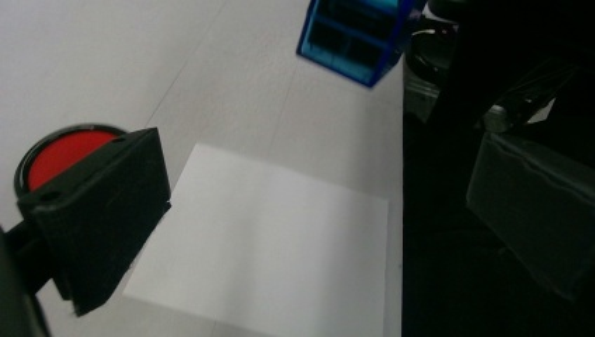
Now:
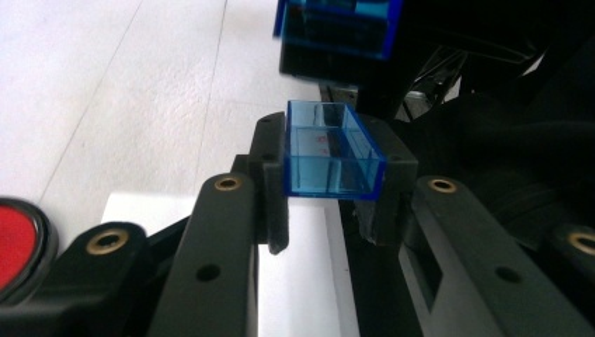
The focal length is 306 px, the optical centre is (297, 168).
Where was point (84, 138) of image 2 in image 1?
[180, 89]
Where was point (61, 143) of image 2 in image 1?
[161, 90]
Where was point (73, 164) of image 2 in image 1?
[168, 111]
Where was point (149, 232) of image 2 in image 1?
[223, 185]
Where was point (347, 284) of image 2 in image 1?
[398, 279]
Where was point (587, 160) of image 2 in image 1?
out of view
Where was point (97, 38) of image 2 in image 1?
[203, 0]
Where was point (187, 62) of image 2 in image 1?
[279, 34]
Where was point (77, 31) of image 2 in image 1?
out of view
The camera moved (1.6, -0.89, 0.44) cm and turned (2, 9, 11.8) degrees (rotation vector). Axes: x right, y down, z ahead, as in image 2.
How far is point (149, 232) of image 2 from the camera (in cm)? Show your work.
Same point in image 1: (223, 185)
Lens distortion: small
Without the rotation = (223, 185) rotated by (-2, -9, -11.8) degrees = (176, 218)
Parallax in x = 176 - 149 = 27 px
Pixels from centre = 176 - 297 = -121 px
Depth = (focal length * move right - pixels from centre * move ahead) / parallax = (306 * 1.6 - (-121) * 0.44) / 27 = (489.6 - (-53.24)) / 27 = 542.84 / 27 = 20.1 cm
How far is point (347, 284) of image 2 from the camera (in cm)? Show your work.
Same point in image 1: (398, 279)
Lens distortion: small
Without the rotation = (398, 279) rotated by (-2, -9, -11.8) degrees = (369, 268)
Parallax in x = 369 - 347 = 22 px
Pixels from centre = 369 - 297 = 72 px
Depth = (focal length * move right - pixels from centre * move ahead) / parallax = (306 * 1.6 - 72 * 0.44) / 22 = (489.6 - 31.68) / 22 = 457.92 / 22 = 20.8 cm
